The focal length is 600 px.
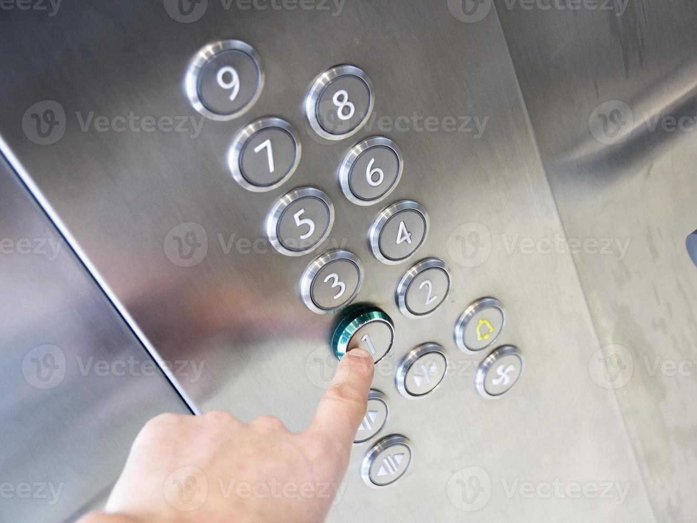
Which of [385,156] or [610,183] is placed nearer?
[385,156]

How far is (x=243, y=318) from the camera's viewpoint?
1.24ft

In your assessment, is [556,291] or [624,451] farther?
[624,451]

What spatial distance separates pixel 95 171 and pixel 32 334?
0.35 feet

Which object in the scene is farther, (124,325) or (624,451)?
(624,451)

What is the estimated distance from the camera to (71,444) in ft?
1.27

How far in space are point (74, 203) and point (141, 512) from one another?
16cm

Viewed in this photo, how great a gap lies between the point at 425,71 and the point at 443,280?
15 cm

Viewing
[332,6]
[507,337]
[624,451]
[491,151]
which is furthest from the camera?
[624,451]

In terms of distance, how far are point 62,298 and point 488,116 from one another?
0.29 m

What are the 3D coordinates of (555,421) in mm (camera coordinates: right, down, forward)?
(193, 149, 556)

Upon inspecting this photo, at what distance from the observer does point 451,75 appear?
1.26ft

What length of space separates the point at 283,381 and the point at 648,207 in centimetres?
37

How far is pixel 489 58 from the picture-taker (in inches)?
15.5

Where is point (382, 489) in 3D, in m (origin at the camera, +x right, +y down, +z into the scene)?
(0.03, 0.19, 0.50)

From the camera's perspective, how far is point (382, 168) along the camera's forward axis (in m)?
0.38

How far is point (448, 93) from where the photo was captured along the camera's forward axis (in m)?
0.39

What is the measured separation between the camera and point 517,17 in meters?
0.41

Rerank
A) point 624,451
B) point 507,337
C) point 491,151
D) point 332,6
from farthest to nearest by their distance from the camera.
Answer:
point 624,451, point 507,337, point 491,151, point 332,6

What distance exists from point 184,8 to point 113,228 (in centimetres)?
12

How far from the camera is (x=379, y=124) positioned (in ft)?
1.21

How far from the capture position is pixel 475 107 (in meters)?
0.40

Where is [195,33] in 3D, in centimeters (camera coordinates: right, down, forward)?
(-8, -11, 30)
